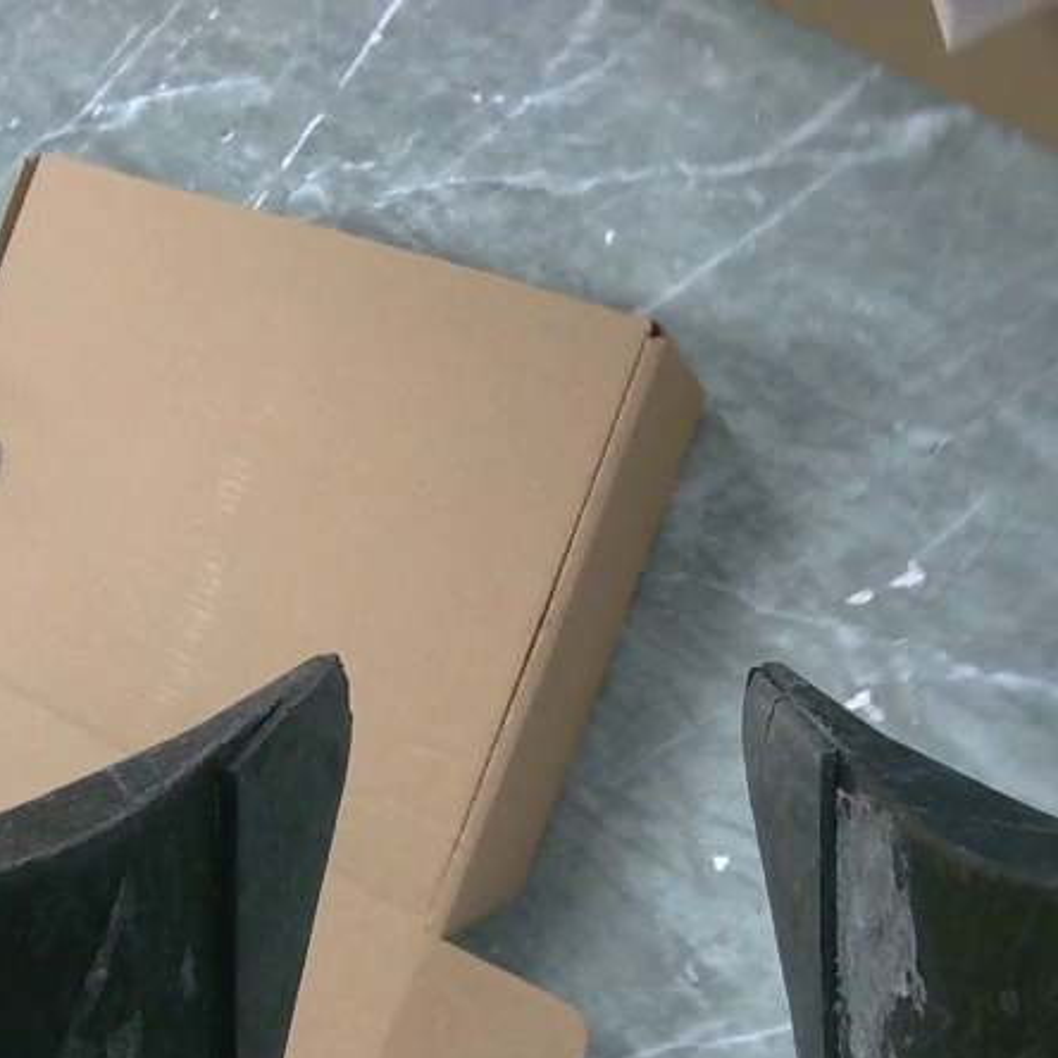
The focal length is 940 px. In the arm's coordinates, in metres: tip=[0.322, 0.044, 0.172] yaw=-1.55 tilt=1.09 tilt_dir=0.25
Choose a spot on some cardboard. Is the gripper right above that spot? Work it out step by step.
Cardboard: at (287, 439)
Where the gripper would land: (783, 692)
Offset right in the picture: about -0.139 m
Offset up in the picture: about 0.079 m
Picture right, in the arm's axes = (cos(yaw), sin(yaw)) = (cos(-1.55), sin(-1.55)) = (0.021, -1.000)
Picture up, in the arm's axes = (-sin(yaw), cos(yaw)) = (1.000, 0.021)
Move = offset right * picture right + offset up * picture up = -0.139 * (0.021, -1.000) + 0.079 * (1.000, 0.021) = (0.076, 0.141) m
New position = tip + move = (0.322, 0.044) + (0.076, 0.141) = (0.398, 0.185) m
Length of the move = sqrt(0.076^2 + 0.141^2) = 0.160 m
Lined up (within 0.02 m)? 0.160 >= 0.02, so no
